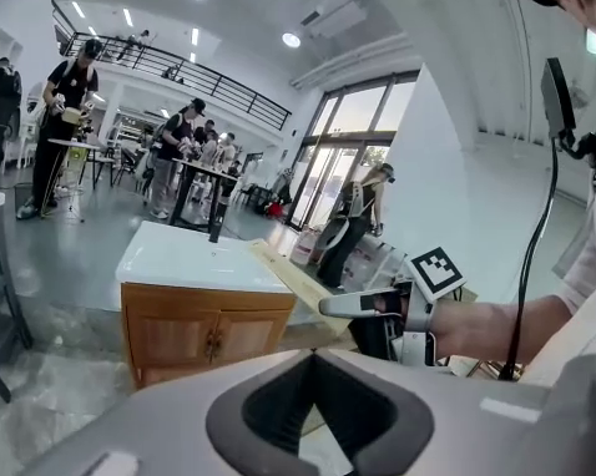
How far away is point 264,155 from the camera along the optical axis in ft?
17.780

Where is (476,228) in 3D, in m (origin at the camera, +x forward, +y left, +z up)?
(1.513, -1.891, 0.154)

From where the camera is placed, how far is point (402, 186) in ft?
7.552

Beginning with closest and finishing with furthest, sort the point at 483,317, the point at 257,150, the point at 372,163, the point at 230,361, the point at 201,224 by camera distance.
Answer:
1. the point at 483,317
2. the point at 230,361
3. the point at 201,224
4. the point at 372,163
5. the point at 257,150

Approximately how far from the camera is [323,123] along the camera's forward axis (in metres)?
4.506

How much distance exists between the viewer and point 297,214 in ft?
14.800

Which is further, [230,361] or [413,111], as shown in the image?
[413,111]

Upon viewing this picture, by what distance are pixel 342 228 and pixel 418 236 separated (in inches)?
40.76

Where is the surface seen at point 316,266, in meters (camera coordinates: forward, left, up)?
(2.516, -0.243, -0.380)

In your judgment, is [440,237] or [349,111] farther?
[349,111]

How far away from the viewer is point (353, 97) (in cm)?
386.2

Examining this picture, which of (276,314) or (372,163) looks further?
(372,163)

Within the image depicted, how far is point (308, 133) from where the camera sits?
4897mm

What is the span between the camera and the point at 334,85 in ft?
13.953

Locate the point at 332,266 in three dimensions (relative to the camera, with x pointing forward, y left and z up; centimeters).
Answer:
(204.4, -37.9, -31.0)

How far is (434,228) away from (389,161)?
4.063ft

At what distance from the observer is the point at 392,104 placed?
3.006 metres

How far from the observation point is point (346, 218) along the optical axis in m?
1.839

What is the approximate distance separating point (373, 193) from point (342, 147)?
2.450 m

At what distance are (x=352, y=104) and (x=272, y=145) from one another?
2465 mm

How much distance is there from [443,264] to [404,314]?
78 millimetres

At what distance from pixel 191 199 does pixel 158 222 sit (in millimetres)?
1536

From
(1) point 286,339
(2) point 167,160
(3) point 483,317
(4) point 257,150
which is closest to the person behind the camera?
(3) point 483,317
